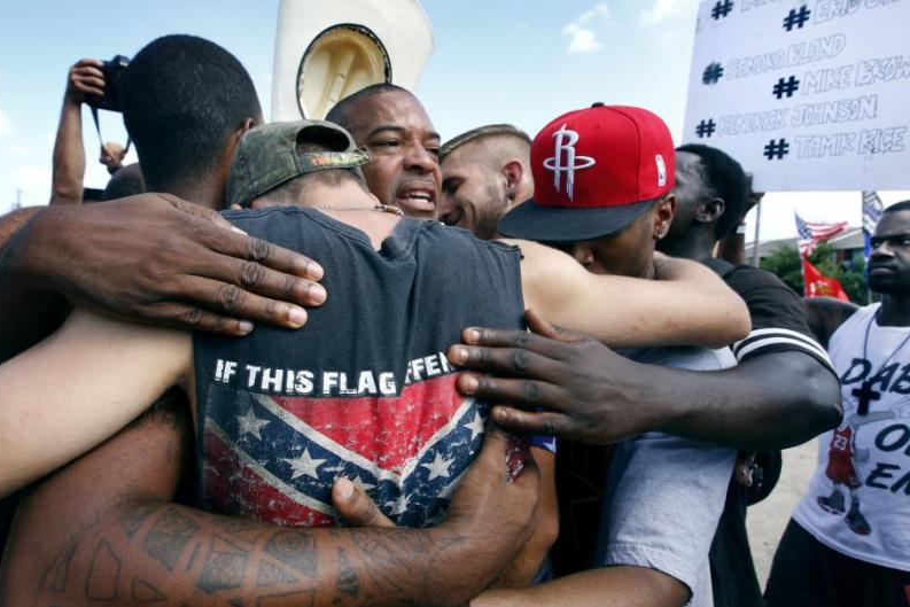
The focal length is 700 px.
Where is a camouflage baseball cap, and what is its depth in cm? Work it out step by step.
Position in the image: (285, 158)
Edge pixels: (230, 173), (351, 139)
Size in pixels = sqrt((351 - 230)^2 + (173 - 139)^2) = 126 px
Real size ≈ 16.6 cm
Depth = focal length * real size / size in pixels = 700 * 16.6 / 126 = 92.2 cm
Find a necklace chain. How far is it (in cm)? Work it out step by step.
Position in the image: (360, 209)
Edge pixels: (306, 205), (404, 212)
Size in pixels = sqrt((404 - 306)^2 + (212 - 205)^2) = 98 px
Real size ≈ 12.5 cm
Depth = focal length * real size / size in pixels = 700 * 12.5 / 98 = 89.3 cm
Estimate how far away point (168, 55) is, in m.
1.291
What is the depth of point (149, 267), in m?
0.704
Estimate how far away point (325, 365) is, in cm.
71.6
